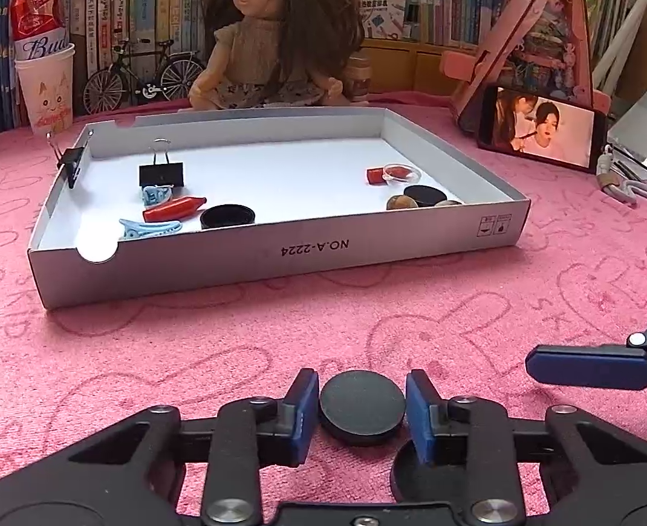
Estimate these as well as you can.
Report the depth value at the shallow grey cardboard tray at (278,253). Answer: Approximately 233 mm.
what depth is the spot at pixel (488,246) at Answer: Approximately 286 mm.
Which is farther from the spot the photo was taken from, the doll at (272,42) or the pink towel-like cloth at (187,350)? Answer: The doll.
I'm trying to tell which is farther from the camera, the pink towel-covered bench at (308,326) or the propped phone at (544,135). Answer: The propped phone.
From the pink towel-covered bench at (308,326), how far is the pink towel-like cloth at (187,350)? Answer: Approximately 59 mm.
